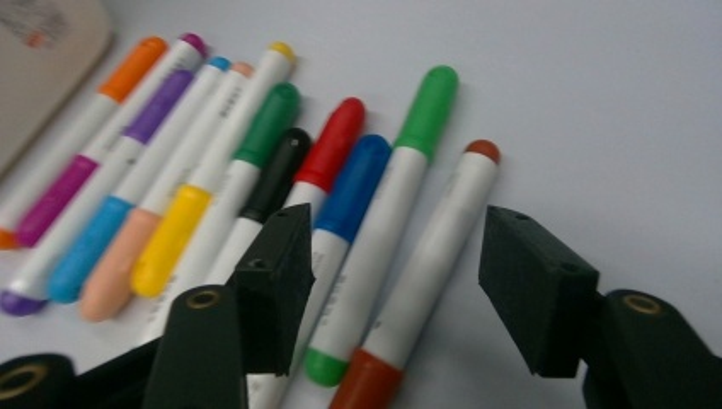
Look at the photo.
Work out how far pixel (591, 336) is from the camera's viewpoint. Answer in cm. 6.9 centimetres
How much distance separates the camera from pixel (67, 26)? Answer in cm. 20.6 centimetres
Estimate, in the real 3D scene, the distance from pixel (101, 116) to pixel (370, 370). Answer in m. 0.191 metres
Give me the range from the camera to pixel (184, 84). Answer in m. 0.196 metres
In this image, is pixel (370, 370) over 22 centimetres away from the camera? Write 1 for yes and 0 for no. 0
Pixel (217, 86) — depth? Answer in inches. 7.6 inches
